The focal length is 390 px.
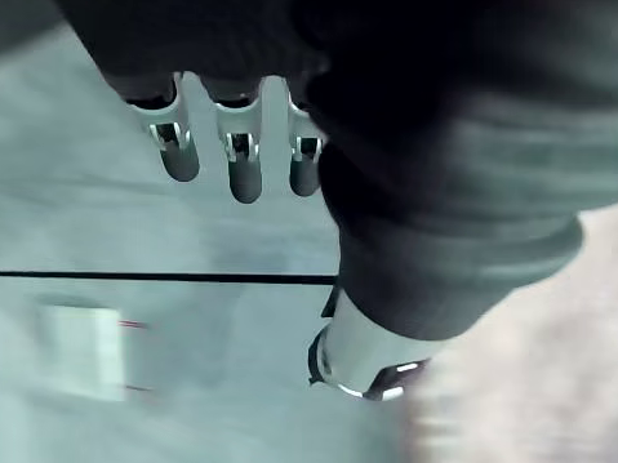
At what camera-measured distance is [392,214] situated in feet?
0.210

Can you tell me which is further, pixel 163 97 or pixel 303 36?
pixel 163 97

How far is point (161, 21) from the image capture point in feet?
0.235

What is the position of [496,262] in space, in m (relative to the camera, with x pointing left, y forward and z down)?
(-0.030, 0.063, 0.005)

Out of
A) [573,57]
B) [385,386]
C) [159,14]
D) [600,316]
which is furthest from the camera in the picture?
[600,316]

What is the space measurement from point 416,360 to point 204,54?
8.3 cm

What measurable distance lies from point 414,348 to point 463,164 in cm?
4.9

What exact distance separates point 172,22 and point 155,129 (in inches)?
4.22

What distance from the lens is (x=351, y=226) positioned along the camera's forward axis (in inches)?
2.82

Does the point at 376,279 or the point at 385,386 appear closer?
the point at 376,279

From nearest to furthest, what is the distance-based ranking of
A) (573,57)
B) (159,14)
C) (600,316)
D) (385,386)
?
(573,57) → (159,14) → (385,386) → (600,316)

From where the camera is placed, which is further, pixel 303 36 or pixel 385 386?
pixel 385 386

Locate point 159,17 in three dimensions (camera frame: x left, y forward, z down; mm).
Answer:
(27, 71, -39)

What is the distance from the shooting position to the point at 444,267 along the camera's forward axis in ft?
0.216

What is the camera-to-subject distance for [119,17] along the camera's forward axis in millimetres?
73

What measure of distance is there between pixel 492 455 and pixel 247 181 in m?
0.173

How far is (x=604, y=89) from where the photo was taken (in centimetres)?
4.5

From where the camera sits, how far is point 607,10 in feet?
0.132

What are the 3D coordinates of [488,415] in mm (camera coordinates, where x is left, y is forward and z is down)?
(-83, 179, 87)

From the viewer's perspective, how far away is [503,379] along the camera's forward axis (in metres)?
0.177

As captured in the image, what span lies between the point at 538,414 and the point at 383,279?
0.148 metres

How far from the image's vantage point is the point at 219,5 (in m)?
0.065

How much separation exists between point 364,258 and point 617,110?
1.66 inches
